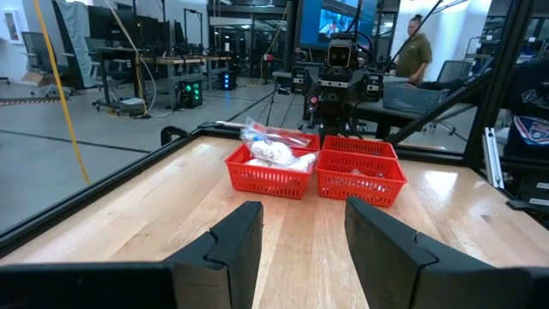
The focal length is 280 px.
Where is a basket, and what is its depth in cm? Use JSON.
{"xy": [341, 184], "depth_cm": 47.9}
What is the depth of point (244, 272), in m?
0.073
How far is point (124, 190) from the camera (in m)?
0.476
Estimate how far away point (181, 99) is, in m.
4.579
